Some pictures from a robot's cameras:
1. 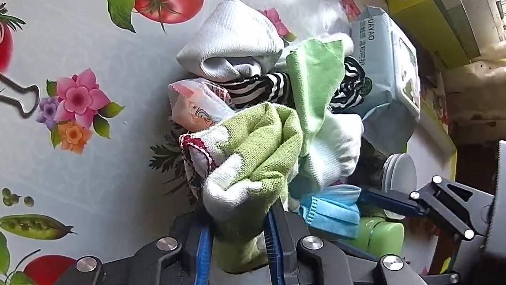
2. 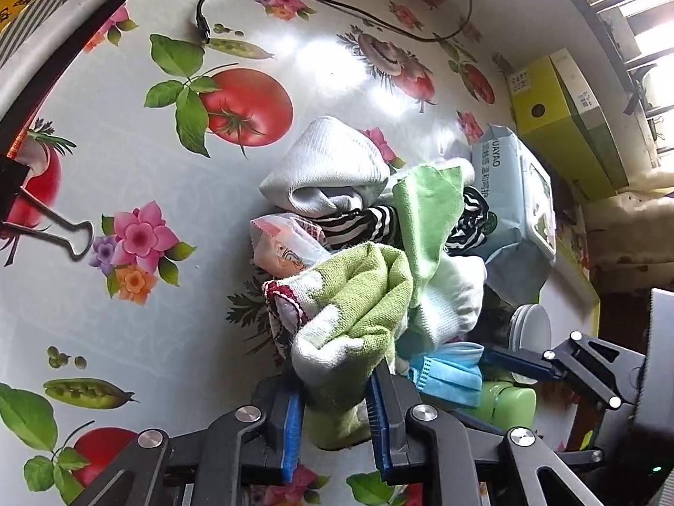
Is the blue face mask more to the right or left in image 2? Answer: right
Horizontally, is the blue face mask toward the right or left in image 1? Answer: right
